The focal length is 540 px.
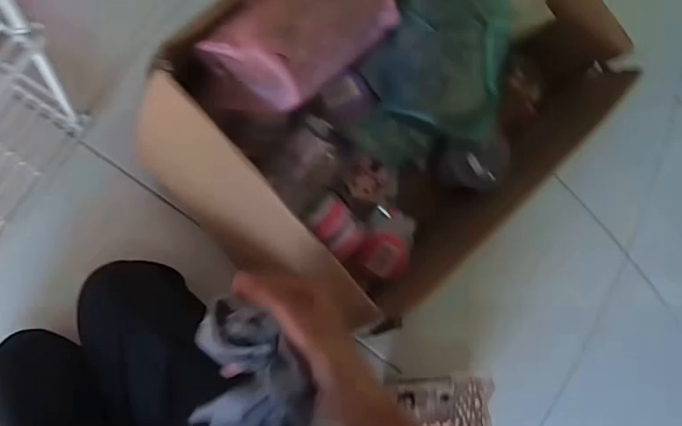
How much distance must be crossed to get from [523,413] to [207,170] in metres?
0.608

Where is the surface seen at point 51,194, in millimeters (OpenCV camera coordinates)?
(-354, -31, 604)

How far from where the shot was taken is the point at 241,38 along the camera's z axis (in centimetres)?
48.8

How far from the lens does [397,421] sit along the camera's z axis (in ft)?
1.057

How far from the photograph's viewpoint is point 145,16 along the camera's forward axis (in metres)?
0.710

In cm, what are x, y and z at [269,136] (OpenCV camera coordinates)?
(-7.5, -8.3, 58.6)

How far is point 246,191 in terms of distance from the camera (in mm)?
492

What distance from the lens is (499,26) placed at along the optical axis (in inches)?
23.67

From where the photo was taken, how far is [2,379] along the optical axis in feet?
1.558

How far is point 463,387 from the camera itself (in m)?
0.726

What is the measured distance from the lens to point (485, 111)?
61.5cm

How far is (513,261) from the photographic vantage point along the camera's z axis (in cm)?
81.2

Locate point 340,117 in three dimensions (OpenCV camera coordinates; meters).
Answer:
(0.001, -0.108, 0.616)
